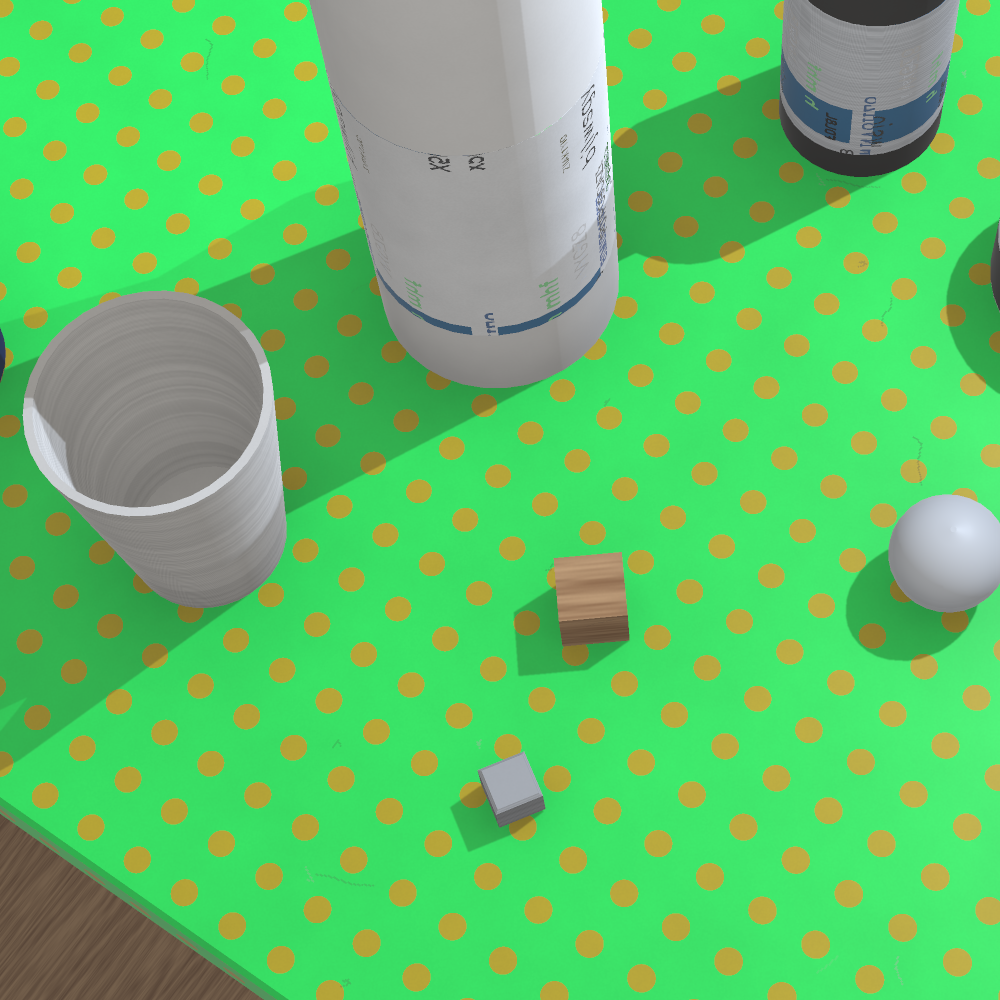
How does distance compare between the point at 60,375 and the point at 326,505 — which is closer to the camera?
the point at 60,375

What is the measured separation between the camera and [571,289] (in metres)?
0.842

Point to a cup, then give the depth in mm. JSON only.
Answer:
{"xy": [165, 438], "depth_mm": 858}

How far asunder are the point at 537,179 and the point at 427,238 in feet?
0.156

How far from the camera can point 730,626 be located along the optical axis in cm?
84.2

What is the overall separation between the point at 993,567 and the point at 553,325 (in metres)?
0.173

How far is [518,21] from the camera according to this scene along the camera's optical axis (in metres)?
0.693

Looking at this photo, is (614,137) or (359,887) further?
(614,137)

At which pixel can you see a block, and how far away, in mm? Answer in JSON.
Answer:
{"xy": [511, 789], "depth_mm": 806}

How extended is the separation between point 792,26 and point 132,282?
0.859ft

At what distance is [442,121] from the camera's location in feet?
2.394

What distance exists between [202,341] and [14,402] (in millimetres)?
123

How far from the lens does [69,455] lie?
80.8cm

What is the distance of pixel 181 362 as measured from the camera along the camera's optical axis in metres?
0.822

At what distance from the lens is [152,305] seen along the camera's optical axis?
0.794 meters

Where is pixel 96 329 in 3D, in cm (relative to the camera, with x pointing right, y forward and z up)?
(-13.1, 79.6, 5.5)

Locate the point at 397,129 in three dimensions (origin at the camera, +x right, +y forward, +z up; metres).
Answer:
(-0.031, 0.741, 0.112)

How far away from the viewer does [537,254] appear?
80.9 centimetres
